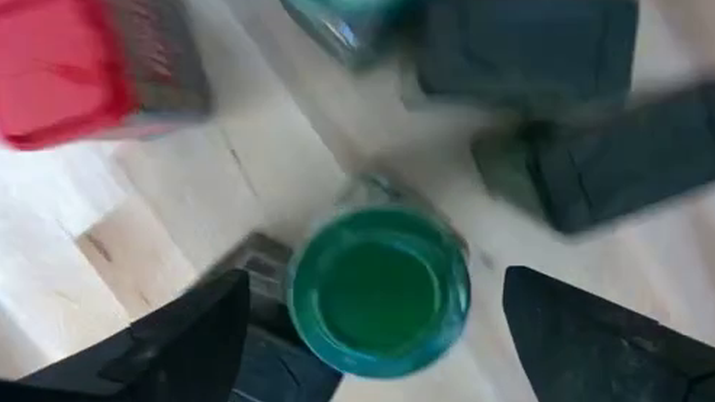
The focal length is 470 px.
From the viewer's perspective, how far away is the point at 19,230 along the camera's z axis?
0.22 m

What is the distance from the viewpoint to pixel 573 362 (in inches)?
3.33

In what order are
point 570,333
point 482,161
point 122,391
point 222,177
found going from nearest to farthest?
point 122,391 → point 570,333 → point 482,161 → point 222,177

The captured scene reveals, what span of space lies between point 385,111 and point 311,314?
0.390 feet

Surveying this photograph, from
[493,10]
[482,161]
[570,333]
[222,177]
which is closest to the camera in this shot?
[570,333]

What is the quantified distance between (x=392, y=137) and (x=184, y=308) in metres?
0.15

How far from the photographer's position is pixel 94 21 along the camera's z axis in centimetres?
13.2

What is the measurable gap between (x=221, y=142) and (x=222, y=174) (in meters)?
0.01

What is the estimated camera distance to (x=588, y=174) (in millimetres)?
131

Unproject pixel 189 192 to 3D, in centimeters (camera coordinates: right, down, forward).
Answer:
(-8.0, -0.4, 21.8)

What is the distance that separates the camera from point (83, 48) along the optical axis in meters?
0.13

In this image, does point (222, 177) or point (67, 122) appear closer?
point (67, 122)

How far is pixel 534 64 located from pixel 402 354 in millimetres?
83

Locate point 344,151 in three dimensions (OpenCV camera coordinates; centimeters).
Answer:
(-0.6, -2.2, 21.3)

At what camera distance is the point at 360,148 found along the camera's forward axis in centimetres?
21.2

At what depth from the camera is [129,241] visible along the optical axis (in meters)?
0.22

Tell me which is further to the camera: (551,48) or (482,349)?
(482,349)

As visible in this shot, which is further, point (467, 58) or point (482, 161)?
point (482, 161)

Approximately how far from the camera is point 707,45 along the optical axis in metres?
0.20

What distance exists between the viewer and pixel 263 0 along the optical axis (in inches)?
7.98

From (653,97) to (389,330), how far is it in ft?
0.30

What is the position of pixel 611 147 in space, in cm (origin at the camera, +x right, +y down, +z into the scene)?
(6.8, -1.5, 12.9)
